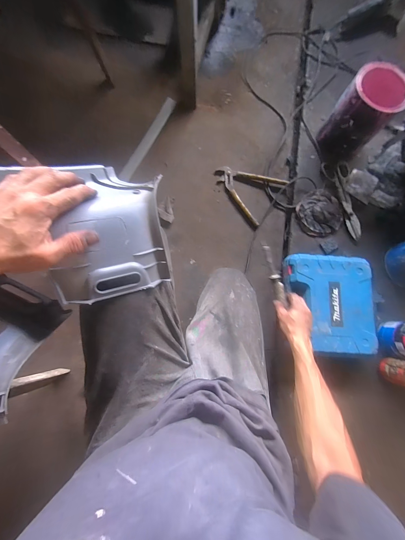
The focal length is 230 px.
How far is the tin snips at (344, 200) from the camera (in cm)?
75.4
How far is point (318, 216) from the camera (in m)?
0.741
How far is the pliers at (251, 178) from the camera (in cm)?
77.4
